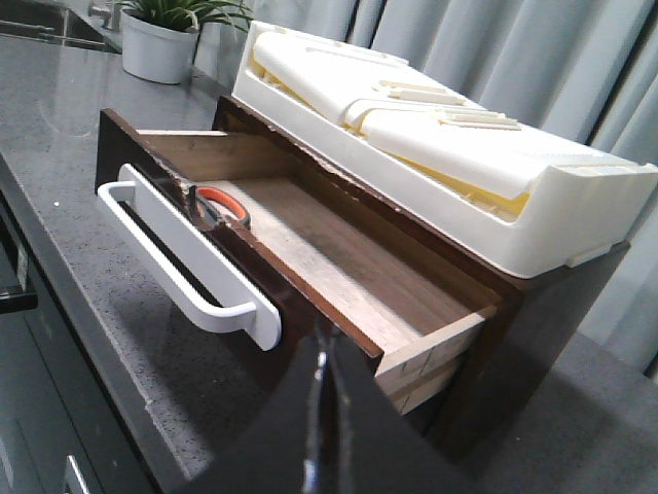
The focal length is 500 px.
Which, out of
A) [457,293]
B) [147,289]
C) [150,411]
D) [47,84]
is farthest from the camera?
[47,84]

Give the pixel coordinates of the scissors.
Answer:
(218, 208)

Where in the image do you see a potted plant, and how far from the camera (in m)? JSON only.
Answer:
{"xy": [163, 36], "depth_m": 1.060}

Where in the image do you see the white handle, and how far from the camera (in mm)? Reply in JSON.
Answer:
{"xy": [190, 270], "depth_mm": 325}

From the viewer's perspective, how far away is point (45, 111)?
80.2 cm

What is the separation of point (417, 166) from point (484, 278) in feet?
0.30

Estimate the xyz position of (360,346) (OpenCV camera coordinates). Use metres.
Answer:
(0.016, 0.053, 0.242)

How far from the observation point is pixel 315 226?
1.597 ft

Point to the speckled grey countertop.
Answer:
(93, 155)

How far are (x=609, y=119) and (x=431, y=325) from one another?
43.5cm

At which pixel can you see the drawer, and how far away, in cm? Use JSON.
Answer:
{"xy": [339, 256], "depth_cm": 45.0}

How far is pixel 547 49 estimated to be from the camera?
705mm

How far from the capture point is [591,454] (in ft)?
1.69

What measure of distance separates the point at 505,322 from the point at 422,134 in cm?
13.8

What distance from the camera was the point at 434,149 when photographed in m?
0.35

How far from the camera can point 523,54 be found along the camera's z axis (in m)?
0.71

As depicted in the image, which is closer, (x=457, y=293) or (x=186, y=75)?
(x=457, y=293)

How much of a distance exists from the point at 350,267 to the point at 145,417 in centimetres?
19.9

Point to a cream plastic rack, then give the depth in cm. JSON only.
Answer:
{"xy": [432, 144], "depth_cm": 34.8}

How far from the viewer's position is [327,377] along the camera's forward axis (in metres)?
0.09

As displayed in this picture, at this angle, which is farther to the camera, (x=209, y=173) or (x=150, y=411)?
(x=209, y=173)

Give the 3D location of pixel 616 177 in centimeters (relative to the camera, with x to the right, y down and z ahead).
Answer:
(19.3, -3.8, 34.0)

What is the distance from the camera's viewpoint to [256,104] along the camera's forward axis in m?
0.47
